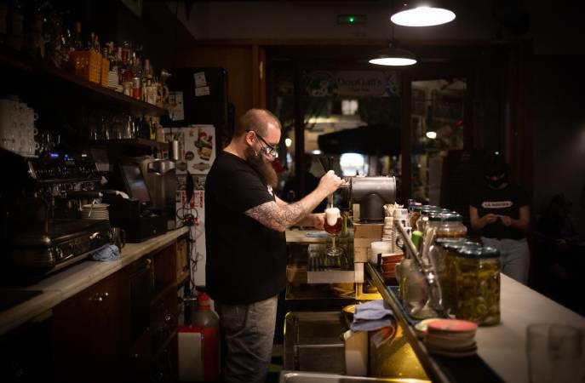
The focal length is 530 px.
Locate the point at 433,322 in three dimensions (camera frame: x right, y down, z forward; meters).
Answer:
(0.40, 0.37, 1.52)

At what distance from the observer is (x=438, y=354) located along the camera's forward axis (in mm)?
1442

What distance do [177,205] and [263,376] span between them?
2.37 m

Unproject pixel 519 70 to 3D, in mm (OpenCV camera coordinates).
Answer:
(2497, -1338, 5859)

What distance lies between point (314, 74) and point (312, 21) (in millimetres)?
747

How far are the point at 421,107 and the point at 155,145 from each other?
402cm

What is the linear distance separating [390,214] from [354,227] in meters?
0.24

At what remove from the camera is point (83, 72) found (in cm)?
314

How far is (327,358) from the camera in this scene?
2639 millimetres

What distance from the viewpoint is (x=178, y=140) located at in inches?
188

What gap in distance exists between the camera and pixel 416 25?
136 inches

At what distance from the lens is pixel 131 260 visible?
3.03 m

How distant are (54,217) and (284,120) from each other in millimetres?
4886

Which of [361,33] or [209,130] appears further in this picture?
[361,33]

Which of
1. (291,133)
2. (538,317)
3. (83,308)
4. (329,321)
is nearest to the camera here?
(538,317)

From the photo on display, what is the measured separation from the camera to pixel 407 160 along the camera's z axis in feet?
20.3

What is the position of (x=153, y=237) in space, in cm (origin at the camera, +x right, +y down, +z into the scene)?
(-97, 32, 372)

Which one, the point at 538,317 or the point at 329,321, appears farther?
the point at 329,321

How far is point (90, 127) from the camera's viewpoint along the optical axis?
143 inches

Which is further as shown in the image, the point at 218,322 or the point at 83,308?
the point at 218,322

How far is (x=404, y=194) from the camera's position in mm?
6309

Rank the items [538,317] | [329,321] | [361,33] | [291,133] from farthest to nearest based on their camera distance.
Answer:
[291,133] > [361,33] > [329,321] > [538,317]

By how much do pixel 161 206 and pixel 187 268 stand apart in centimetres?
68
